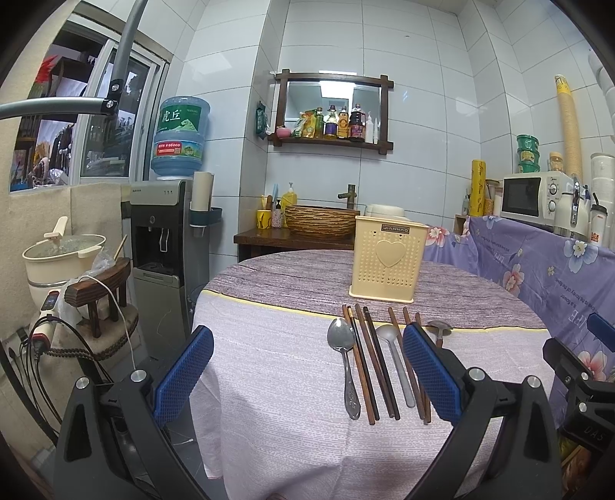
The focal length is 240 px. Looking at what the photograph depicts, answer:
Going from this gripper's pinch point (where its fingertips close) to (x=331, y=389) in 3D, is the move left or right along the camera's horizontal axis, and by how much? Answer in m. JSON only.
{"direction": "right", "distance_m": 0.024}

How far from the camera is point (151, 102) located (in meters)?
0.823

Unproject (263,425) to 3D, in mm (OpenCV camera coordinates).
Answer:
(-38, 142, 162)

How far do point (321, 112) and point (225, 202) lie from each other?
2.611 ft

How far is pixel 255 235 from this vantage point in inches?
42.20

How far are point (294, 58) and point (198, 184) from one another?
1.190 metres

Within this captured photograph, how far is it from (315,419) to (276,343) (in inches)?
5.07

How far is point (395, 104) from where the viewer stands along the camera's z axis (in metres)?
1.218

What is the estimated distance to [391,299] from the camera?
43.6 cm

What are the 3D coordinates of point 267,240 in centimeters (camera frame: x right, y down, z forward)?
(-18.0, -7.8, 104.5)

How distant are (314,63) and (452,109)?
3.276 feet

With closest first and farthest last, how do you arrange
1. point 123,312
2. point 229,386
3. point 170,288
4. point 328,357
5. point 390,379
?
point 229,386 → point 390,379 → point 328,357 → point 123,312 → point 170,288

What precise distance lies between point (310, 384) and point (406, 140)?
1504 millimetres

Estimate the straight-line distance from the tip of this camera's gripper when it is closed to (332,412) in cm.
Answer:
11.9

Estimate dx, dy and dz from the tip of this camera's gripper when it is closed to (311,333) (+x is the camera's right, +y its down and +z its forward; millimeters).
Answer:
(5, 69, 187)

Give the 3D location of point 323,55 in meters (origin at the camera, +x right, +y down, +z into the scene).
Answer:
(0.109, -1.392, 1.177)

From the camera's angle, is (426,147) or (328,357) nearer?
(328,357)

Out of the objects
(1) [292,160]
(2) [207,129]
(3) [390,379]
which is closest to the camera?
(3) [390,379]

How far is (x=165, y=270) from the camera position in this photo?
0.911m

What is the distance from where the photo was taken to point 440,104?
3.825ft

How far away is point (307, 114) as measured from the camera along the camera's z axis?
48.69 inches

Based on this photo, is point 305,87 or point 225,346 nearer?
point 225,346

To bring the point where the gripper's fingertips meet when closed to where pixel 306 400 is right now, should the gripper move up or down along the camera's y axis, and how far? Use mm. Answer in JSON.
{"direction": "down", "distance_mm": 100}

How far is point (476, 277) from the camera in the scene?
59.3cm

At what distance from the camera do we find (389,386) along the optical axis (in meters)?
0.214

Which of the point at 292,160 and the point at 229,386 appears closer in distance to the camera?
the point at 229,386

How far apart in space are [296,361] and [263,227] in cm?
111.8
